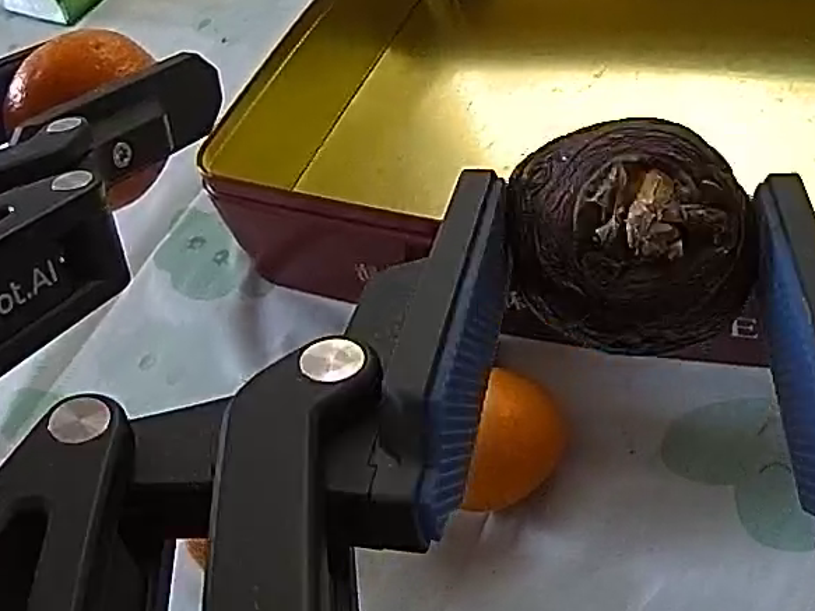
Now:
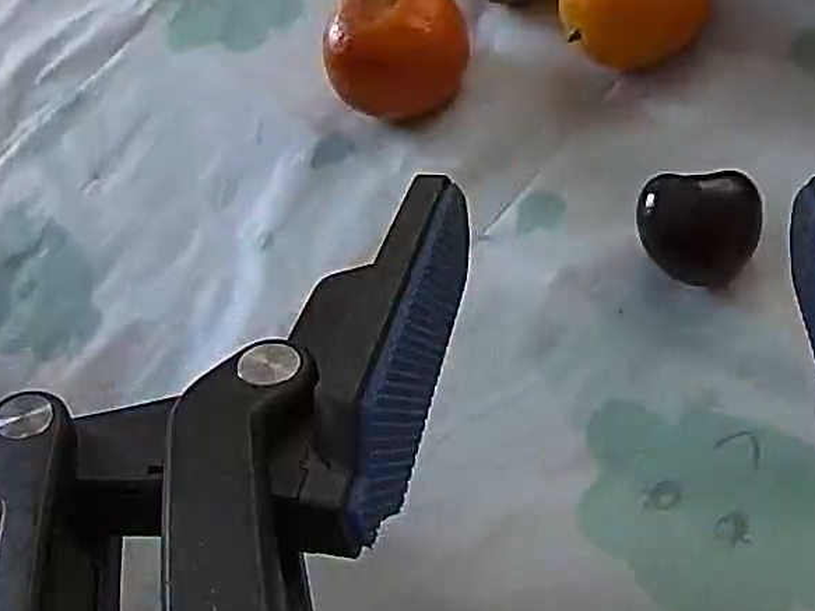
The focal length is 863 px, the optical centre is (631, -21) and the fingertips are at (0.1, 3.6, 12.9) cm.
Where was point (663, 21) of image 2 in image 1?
[522, 460]
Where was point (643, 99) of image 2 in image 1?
[520, 534]
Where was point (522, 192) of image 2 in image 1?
out of view
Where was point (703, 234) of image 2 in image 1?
out of view
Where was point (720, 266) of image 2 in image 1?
out of view
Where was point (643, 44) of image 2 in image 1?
[507, 485]
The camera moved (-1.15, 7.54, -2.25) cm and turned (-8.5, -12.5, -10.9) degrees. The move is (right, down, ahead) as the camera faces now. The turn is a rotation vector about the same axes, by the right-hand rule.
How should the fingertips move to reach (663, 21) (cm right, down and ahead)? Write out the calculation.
Match in image 1: (522, 460)
Lens distortion: too large to triangulate
Depth by eye ≈ 22.4 cm
Right of the camera = (x - centre x) · depth / focal length = (663 - 631) · 22.4 / 863 = 0.8 cm
Down from the camera = (y - centre y) · depth / focal length = (21 - (-21)) · 22.4 / 863 = 1.1 cm
From the fingertips = (right, down, depth) - fingertips = (0.8, 1.1, 22.4) - (0.1, 3.6, 12.9) = (0.7, -2.5, 9.5) cm
Is that point where the fingertips would close? no
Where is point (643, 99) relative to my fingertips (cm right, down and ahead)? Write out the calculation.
Match in image 1: (520, 534)
Lens distortion: too large to triangulate
Depth by eye ≈ 22.9 cm
Right of the camera = (x - centre x) · depth / focal length = (643 - 631) · 22.9 / 863 = 0.3 cm
Down from the camera = (y - centre y) · depth / focal length = (99 - (-21)) · 22.9 / 863 = 3.2 cm
From the fingertips = (right, down, depth) - fingertips = (0.3, 3.2, 22.9) - (0.1, 3.6, 12.9) = (0.2, -0.4, 10.0) cm
Is that point where the fingertips would close? no
